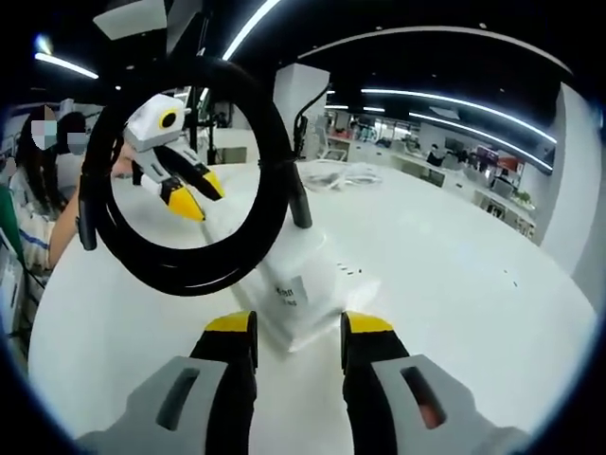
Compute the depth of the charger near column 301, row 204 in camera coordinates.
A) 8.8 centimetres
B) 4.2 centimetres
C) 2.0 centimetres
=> A
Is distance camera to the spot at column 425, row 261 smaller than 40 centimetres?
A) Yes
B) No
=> A
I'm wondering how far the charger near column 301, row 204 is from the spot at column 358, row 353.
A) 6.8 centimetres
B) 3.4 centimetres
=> A
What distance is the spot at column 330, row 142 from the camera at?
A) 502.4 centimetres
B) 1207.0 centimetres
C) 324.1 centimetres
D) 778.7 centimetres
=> C
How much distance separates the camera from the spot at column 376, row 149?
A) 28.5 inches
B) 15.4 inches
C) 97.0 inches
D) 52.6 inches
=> C
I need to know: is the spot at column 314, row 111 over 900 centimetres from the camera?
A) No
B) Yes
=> A
